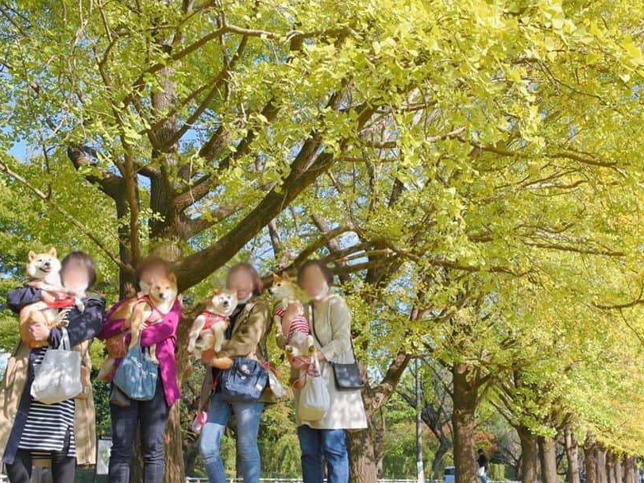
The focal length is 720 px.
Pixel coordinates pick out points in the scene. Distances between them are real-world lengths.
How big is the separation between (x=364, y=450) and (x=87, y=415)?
31.9 ft

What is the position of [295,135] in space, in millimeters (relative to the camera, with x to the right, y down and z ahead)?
(-266, -1050, 7157)

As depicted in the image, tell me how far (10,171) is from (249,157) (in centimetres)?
273

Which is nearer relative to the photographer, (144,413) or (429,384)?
(144,413)

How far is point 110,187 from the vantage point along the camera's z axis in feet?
36.1

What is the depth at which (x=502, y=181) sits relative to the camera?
32.7 feet

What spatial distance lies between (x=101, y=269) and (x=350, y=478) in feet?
20.9

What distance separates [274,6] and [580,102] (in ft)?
11.6

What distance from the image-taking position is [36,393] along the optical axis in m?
5.05

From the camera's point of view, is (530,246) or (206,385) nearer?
(206,385)

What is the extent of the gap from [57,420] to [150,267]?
136cm

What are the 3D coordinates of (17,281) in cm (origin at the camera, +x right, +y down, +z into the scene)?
(-1329, 176, 3169)

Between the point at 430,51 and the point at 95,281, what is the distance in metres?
3.21

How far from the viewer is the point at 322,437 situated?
5954 millimetres

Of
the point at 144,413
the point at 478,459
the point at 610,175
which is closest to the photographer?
the point at 144,413

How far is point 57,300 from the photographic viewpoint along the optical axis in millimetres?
5346

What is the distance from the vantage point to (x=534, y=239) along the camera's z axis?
35.5 ft

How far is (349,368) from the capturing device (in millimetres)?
5919

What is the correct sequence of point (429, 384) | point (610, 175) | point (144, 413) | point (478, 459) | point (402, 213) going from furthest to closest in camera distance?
point (478, 459), point (429, 384), point (402, 213), point (610, 175), point (144, 413)

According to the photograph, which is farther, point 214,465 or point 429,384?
point 429,384

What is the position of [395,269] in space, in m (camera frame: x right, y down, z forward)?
(1.47, 0.56, 14.19)

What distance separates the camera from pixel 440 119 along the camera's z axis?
25.8 ft

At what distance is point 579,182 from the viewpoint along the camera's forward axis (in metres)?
9.60
